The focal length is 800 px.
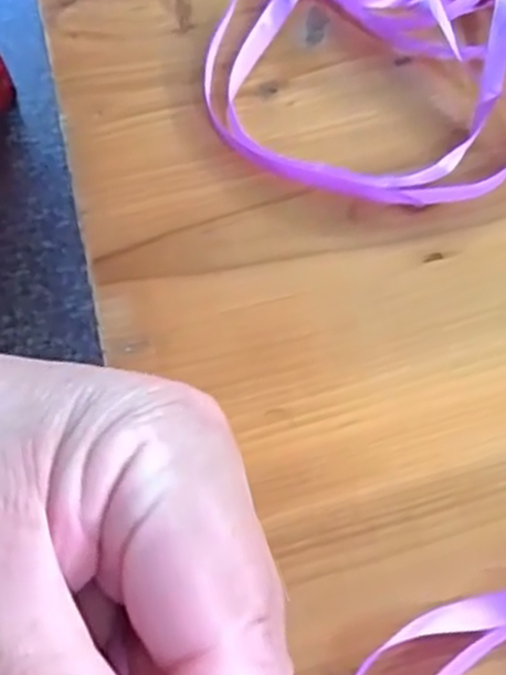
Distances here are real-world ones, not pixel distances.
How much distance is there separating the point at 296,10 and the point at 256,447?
0.202 meters

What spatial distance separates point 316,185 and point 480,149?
0.234 feet

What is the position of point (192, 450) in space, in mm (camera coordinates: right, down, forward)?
(-9, 18, 130)

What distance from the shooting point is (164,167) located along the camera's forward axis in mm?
324

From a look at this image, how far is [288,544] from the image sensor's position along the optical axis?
262mm

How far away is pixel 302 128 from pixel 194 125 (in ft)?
0.149

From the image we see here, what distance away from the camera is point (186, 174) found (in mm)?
323

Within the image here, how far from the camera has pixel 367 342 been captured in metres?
0.290

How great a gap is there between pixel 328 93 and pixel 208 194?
0.072 m

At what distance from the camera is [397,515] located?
0.264 metres

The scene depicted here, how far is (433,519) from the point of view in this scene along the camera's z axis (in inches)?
10.33

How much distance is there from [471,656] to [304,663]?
0.162 ft

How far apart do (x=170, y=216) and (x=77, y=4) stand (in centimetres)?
12.7

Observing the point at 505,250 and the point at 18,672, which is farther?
the point at 505,250

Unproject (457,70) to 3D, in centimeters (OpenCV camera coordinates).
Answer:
(9.0, -11.8, 33.7)

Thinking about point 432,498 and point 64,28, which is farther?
point 64,28

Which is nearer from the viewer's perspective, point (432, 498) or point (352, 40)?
point (432, 498)

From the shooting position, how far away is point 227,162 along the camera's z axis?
0.325 m

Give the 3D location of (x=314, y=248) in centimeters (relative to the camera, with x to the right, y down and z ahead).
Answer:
(2.4, -3.5, 30.6)

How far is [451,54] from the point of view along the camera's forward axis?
0.341m

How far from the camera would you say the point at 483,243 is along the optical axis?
30.3 centimetres

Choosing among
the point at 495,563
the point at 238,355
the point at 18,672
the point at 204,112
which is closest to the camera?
the point at 18,672

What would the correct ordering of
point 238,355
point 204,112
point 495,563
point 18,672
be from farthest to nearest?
point 204,112
point 238,355
point 495,563
point 18,672
